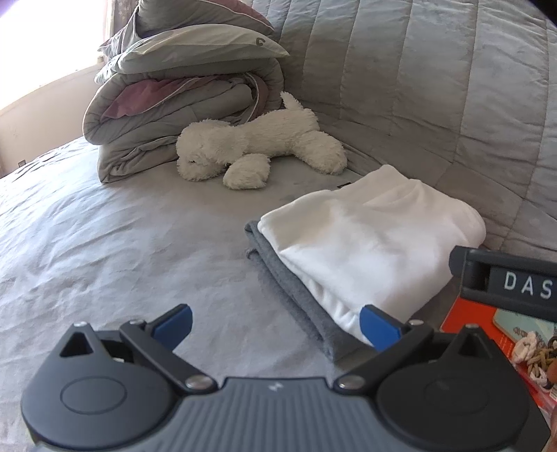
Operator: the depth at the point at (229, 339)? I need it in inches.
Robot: 9.3
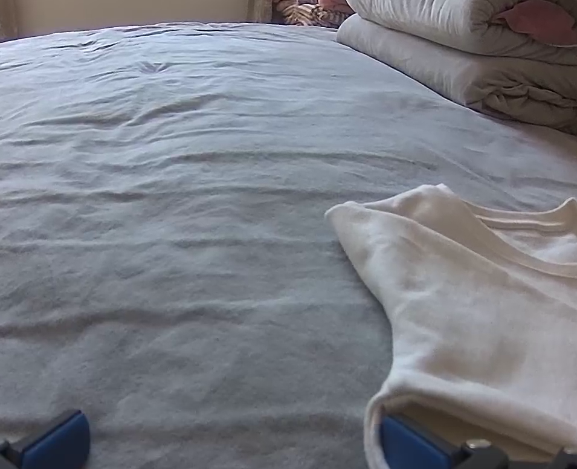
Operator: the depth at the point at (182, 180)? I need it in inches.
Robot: 11.9
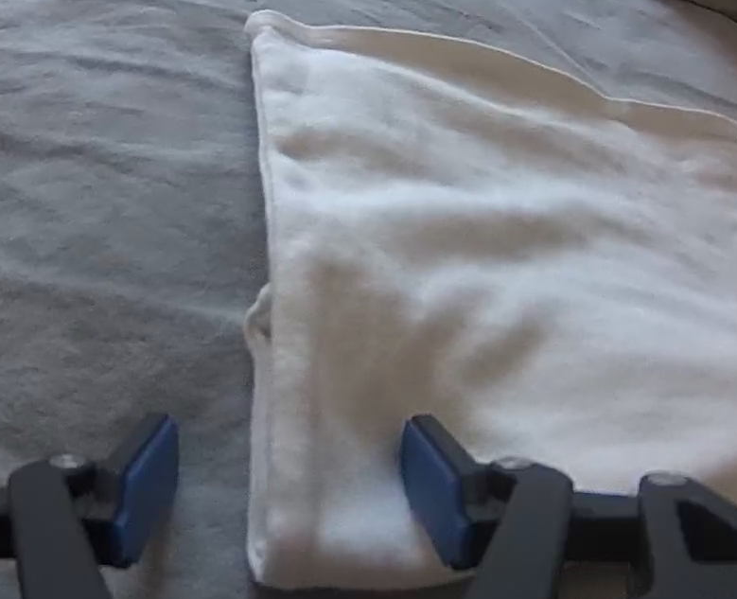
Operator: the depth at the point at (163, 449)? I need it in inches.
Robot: 5.0
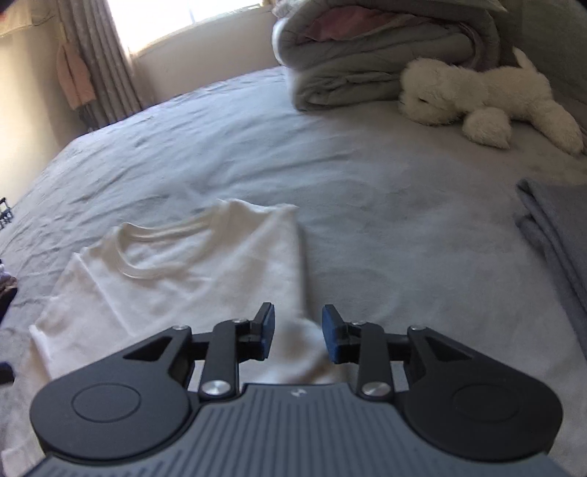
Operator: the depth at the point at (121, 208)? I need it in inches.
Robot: 14.8
